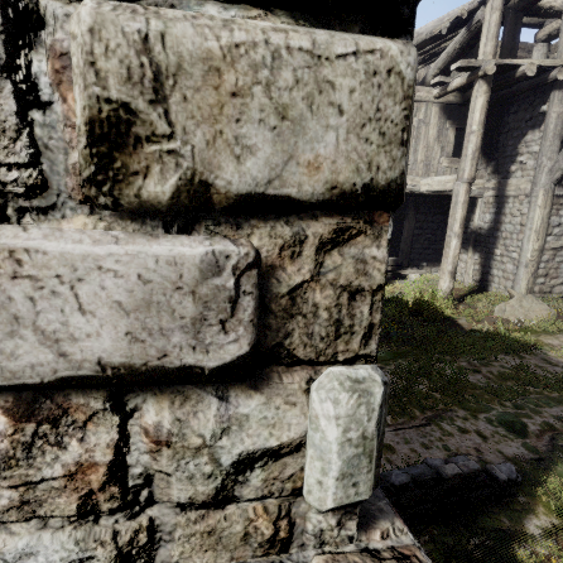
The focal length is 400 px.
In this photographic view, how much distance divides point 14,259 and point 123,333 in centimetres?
40

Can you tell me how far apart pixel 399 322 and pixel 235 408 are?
402 inches

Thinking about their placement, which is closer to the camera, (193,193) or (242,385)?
(193,193)

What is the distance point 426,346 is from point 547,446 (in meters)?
3.45

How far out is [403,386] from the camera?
22.2ft

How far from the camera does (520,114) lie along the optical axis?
1275 centimetres

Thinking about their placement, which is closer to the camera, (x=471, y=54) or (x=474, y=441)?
(x=474, y=441)

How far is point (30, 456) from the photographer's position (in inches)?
56.0

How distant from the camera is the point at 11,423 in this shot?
1384 millimetres

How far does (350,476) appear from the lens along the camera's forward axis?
1683 mm

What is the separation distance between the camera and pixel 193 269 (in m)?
1.37

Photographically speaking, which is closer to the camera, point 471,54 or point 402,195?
point 402,195

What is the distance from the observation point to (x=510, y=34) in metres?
13.4

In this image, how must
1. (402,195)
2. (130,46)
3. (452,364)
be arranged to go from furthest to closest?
(452,364) → (402,195) → (130,46)

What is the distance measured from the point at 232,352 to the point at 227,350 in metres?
0.02

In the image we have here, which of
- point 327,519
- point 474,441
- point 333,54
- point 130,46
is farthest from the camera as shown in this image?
point 474,441

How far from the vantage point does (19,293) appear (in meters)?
1.25

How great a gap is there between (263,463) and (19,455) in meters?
0.93

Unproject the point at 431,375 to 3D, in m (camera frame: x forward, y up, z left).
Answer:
(7.06, -1.67, -2.60)

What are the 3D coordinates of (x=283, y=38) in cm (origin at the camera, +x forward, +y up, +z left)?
(132, 75, 0)

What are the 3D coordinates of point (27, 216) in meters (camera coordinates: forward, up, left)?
(1.28, 0.20, 0.81)

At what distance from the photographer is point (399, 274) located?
55.1 feet

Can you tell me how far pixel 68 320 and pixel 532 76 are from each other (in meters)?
13.9
